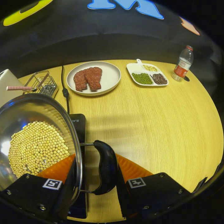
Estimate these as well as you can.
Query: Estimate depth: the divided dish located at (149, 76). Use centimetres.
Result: 36.5 cm
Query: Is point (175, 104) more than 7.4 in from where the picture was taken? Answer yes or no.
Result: yes
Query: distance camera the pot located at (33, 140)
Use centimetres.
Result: 15.3 cm
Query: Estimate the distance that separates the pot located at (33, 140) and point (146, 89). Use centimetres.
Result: 38.5 cm
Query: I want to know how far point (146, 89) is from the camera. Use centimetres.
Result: 34.7 cm
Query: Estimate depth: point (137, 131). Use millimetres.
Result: 265 mm
